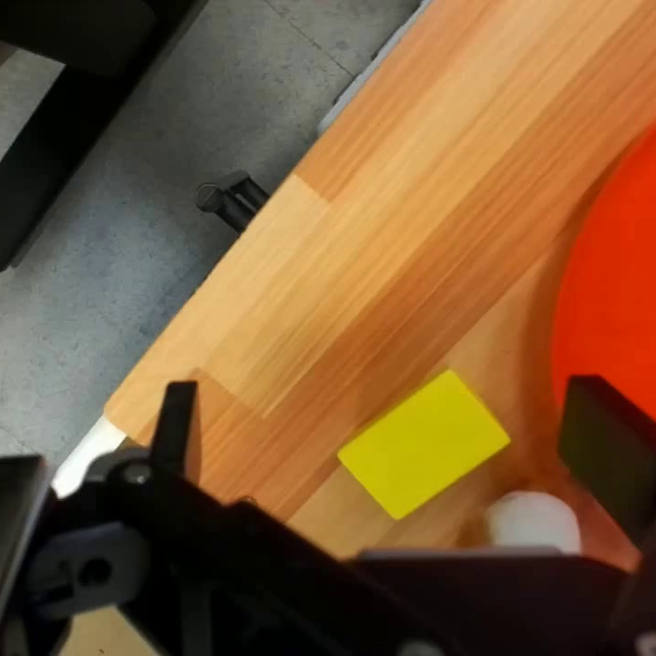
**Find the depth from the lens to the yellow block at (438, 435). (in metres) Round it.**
0.19 m

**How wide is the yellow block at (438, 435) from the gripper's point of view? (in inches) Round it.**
1 in

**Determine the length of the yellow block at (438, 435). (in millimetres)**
41 mm

